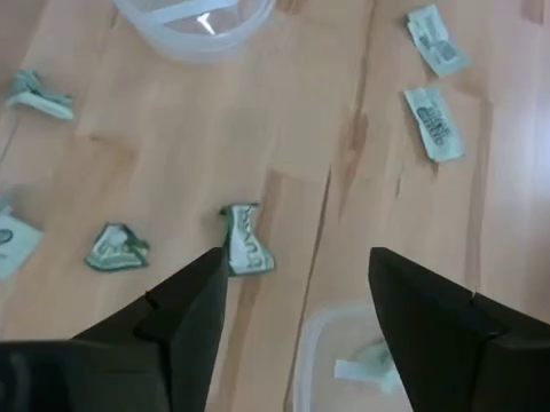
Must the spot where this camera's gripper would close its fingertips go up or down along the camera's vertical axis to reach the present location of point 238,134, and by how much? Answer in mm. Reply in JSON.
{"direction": "up", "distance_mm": 69}

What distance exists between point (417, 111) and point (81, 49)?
251 millimetres

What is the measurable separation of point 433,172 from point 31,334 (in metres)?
0.297

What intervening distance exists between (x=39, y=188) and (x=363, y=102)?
0.235 metres

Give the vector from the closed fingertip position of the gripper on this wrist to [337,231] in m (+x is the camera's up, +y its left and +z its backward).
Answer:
(0.000, -0.035, -0.159)

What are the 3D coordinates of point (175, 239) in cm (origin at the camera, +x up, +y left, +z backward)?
(-2.2, 6.5, -24.4)

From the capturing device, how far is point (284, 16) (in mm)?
289

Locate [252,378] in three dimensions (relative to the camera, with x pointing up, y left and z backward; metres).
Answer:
(-0.111, 0.014, -0.240)

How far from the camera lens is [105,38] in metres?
0.257

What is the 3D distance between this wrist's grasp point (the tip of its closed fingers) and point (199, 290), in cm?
4.1

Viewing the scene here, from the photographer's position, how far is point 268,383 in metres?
0.241

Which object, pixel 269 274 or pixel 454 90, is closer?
pixel 269 274

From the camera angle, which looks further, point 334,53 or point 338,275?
point 334,53

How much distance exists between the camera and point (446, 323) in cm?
7.1

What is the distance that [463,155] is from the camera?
11.79 inches

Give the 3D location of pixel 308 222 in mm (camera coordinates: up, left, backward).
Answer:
(-12, -24, -265)

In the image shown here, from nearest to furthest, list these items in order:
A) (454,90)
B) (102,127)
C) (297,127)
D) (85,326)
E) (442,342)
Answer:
(442,342)
(85,326)
(102,127)
(297,127)
(454,90)

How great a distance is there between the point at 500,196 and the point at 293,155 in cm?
17.3

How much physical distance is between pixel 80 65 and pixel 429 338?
267 millimetres

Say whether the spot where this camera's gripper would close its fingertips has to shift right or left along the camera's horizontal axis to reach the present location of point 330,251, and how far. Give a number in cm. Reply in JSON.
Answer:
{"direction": "right", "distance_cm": 3.0}

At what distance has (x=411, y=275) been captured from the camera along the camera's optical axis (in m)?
0.088

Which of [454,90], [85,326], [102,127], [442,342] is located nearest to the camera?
[442,342]

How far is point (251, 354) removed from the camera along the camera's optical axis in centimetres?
24.2

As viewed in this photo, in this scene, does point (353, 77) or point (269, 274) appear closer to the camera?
point (269, 274)

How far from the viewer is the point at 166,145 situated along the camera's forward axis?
0.828 ft

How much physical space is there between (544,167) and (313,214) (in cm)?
21.1

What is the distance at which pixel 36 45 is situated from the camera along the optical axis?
0.246 meters
